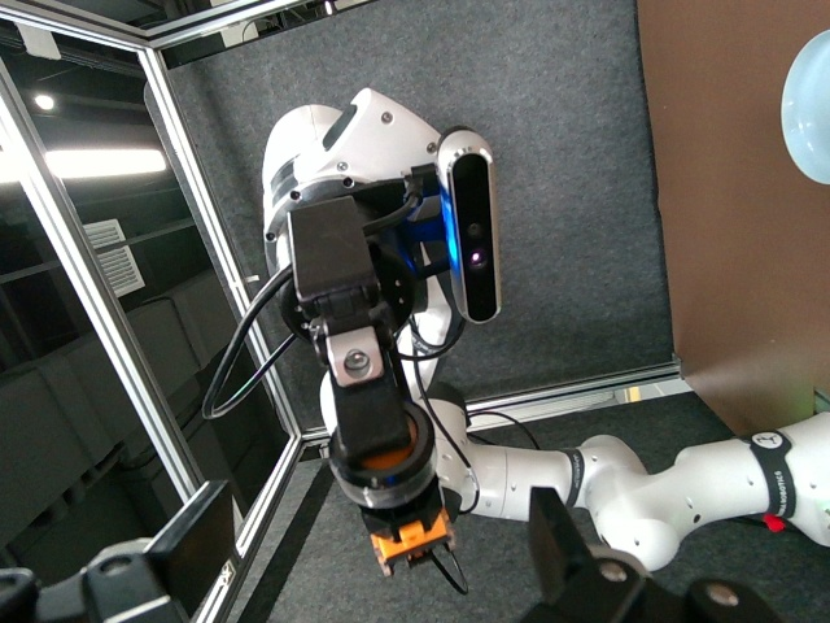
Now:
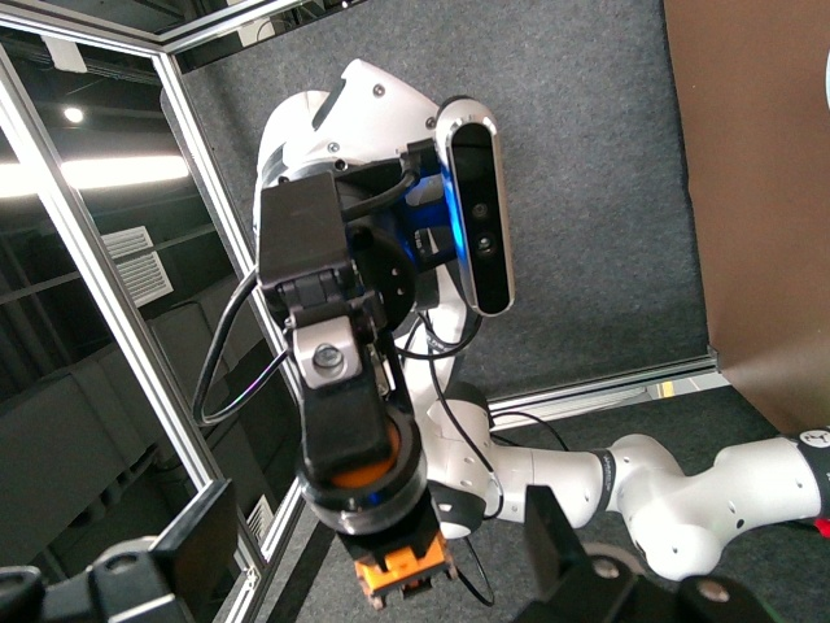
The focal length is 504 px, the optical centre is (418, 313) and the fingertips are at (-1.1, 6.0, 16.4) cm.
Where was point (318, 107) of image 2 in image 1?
[327, 126]
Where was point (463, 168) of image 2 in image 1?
[461, 191]
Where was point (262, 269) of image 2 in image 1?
[301, 284]
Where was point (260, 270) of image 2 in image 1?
[296, 284]
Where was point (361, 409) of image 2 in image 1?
[385, 405]
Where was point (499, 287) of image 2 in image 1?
[488, 297]
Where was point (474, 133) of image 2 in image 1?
[472, 162]
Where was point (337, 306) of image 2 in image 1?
[364, 318]
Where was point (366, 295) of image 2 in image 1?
[380, 306]
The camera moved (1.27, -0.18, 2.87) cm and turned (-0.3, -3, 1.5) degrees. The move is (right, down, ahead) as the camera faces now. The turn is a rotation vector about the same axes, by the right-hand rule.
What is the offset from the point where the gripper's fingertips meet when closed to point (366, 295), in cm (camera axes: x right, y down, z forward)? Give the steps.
Match in image 1: (380, 306)
Lens distortion: small
Without the rotation = (380, 306) rotated by (0.3, 3, -1.5) degrees = (406, 304)
Disparity in x = 406 − 366 = 40 px
Pixels from centre = 406 − 418 = -12 px
Depth = (focal length × move right − pixels from centre × move ahead) / disparity = (504 × 1.27 − (-12) × 2.87) / 40 = (640.08 − (-34.44)) / 40 = 674.52 / 40 = 16.9 cm
Right of the camera = (x − centre x) × depth / focal length = (366 − 418) × 16.9 / 504 = -1.7 cm
Down from the camera = (y − centre y) × depth / focal length = (295 − 313) × 16.9 / 504 = -0.6 cm
Offset = (right, down, depth) − fingertips = (-1.7, -0.6, 16.9) − (-1.1, 6.0, 16.4) = (-0.6, -6.6, 0.5) cm
Between the fingers? no
